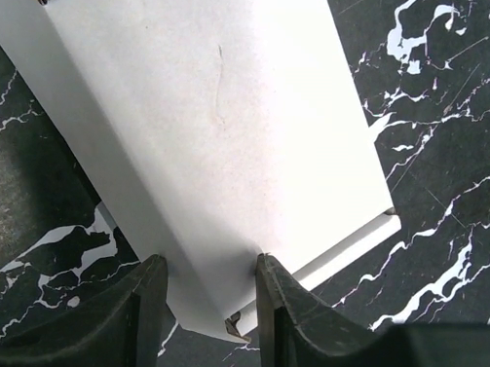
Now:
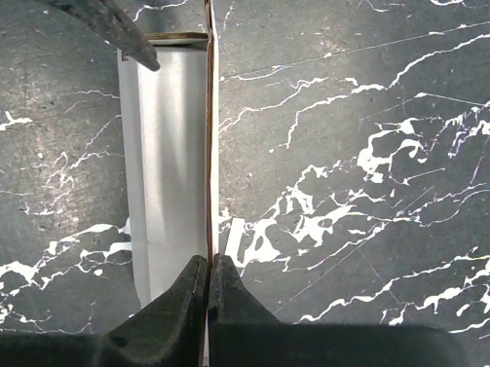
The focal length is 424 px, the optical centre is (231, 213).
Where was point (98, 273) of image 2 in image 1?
[74, 302]
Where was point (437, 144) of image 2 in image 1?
[475, 5]
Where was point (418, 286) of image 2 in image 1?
[481, 199]
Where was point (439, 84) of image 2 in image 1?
out of view
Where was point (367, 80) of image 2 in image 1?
out of view
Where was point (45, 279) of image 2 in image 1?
out of view
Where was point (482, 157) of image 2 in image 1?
out of view
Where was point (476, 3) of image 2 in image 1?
out of view
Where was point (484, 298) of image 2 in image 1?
out of view
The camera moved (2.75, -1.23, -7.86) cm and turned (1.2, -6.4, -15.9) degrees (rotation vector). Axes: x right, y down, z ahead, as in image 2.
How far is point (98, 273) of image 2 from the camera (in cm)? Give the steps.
In image 1: (74, 302)
Lens distortion: small
Corrected for the turn = (74, 302) rotated by (-1.2, 6.4, 15.9) degrees = (106, 269)
Parallax in x = 106 - 98 = 8 px, too small to triangulate
Depth by eye ≈ 24.1 cm
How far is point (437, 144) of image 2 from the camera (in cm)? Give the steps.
In image 1: (475, 5)
Lens distortion: small
Corrected for the turn = (475, 5) rotated by (-1.2, 6.4, 15.9) degrees = (592, 86)
Parallax in x = 592 - 437 = 155 px
Pixels from centre = 592 - 231 = 361 px
Depth = (focal length · move right - pixels from centre · move ahead) / parallax = (424 · 2.75 - 361 · (-7.86)) / 155 = (1166 - (-2837.46)) / 155 = 4003.46 / 155 = 25.8 cm
